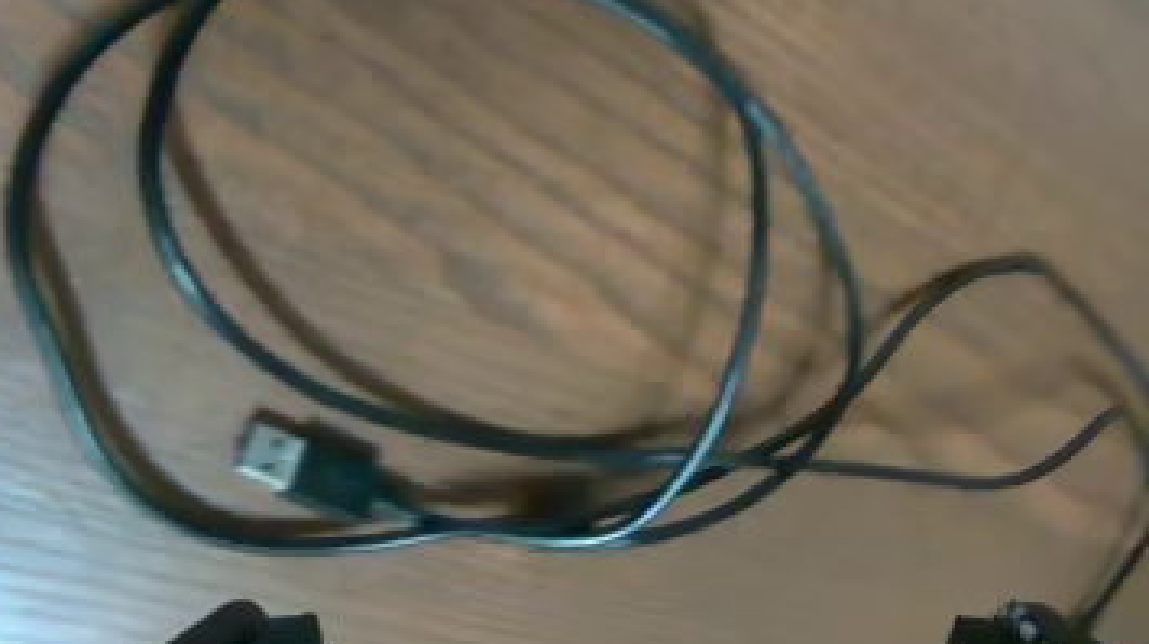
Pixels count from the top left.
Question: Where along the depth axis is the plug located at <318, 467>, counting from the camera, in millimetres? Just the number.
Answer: 247

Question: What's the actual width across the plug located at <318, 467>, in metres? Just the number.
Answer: 0.019

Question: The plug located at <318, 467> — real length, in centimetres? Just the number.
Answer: 3.8

